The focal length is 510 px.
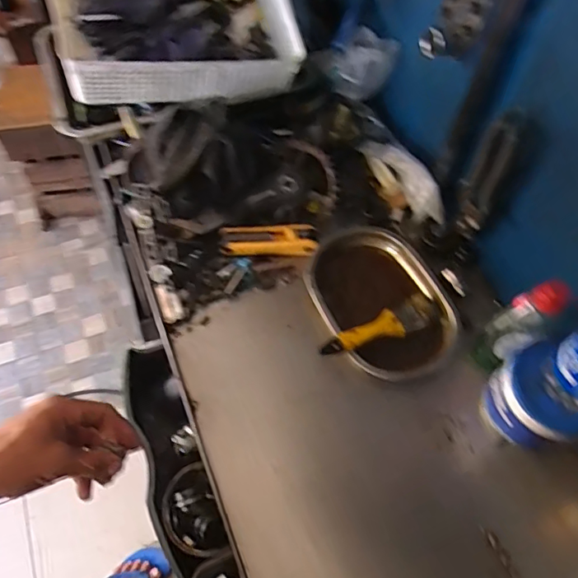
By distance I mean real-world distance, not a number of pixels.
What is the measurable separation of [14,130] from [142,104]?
1000 mm

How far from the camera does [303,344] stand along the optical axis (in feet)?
2.02

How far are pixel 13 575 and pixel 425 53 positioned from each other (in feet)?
4.68

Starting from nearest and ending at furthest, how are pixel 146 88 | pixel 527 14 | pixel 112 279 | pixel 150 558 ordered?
pixel 527 14 < pixel 146 88 < pixel 150 558 < pixel 112 279

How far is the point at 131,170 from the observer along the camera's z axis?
73.4 cm

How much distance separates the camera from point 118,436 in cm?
49.0

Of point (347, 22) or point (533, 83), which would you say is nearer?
point (533, 83)

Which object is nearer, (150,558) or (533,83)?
(533,83)

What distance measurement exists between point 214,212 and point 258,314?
0.16 meters

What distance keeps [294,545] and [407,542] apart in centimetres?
11.5

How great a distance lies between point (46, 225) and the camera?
5.697 ft

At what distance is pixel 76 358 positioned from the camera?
1513 mm

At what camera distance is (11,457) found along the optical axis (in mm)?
421

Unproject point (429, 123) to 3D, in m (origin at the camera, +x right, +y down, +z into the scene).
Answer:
(0.187, -0.221, 0.679)

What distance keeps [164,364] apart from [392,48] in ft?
1.73

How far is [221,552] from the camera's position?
569 mm

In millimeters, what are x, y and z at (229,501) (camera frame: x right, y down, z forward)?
(-62, 221, 531)

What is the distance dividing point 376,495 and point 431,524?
2.43 inches

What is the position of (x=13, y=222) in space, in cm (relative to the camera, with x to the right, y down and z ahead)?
(-94.3, -22.7, 174.8)

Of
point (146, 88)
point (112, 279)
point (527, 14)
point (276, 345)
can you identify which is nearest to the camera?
point (527, 14)

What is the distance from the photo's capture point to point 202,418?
23.03 inches

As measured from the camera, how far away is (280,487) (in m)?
0.54
